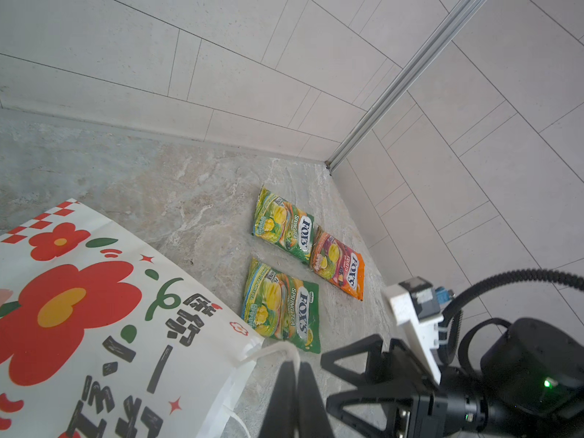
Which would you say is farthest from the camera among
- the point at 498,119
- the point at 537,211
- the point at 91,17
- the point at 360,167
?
the point at 360,167

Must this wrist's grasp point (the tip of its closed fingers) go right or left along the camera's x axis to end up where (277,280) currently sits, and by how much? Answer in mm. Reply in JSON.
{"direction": "left", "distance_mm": 29}

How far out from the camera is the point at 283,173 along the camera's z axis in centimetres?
70.5

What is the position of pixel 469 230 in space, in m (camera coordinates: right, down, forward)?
(0.445, 0.030, 0.606)

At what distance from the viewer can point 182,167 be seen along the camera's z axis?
522 mm

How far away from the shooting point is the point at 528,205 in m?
0.527

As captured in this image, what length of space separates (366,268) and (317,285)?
0.202m

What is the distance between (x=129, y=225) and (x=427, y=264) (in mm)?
719

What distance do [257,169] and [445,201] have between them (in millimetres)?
505

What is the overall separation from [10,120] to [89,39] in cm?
17.0

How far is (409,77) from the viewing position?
69.6 centimetres

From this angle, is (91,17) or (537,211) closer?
(91,17)

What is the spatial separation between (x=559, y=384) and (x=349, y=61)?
646mm

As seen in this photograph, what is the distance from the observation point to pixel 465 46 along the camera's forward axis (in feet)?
1.991

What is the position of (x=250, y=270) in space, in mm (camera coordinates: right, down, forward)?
(-81, 96, 473)

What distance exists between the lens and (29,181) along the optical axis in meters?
0.362

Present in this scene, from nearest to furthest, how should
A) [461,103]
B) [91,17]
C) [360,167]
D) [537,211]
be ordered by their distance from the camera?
[91,17]
[537,211]
[461,103]
[360,167]

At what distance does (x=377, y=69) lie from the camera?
668mm

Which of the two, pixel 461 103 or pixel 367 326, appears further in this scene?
pixel 461 103

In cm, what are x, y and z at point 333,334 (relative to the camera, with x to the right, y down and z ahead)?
(8.9, 23.3, 51.1)

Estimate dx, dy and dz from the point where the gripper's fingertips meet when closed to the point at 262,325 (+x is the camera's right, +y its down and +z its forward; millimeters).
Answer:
(-52, 124, 339)

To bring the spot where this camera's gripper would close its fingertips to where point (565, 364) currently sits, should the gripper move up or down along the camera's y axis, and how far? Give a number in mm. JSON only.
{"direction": "down", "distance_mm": 60}

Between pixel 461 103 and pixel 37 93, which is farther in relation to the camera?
pixel 461 103

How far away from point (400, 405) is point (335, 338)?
0.279m

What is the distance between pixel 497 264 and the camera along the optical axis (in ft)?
1.857

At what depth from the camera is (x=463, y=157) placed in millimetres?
614

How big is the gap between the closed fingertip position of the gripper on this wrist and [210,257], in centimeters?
39.1
